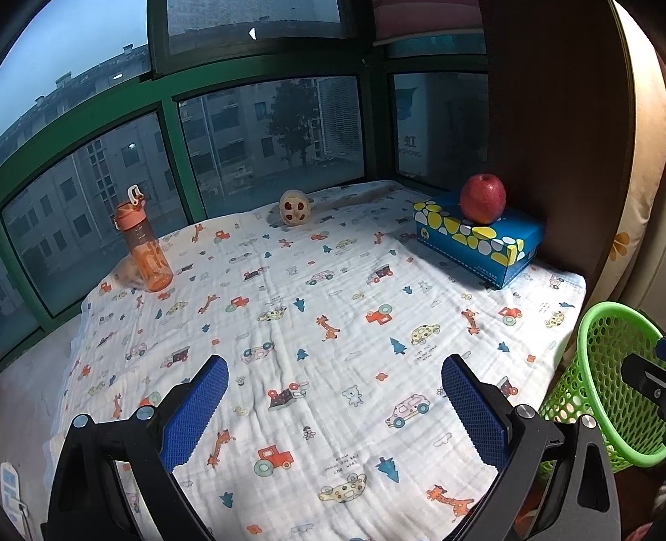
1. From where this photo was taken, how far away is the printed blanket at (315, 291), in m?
About 0.444 metres.
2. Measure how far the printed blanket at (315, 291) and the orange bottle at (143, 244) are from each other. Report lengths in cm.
About 37.8 centimetres.
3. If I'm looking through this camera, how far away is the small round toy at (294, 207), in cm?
About 62.8 centimetres.
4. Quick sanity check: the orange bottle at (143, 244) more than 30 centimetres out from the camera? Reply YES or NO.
YES.
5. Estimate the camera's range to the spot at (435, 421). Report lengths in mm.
About 233 millimetres.
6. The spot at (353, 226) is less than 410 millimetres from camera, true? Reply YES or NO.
NO.
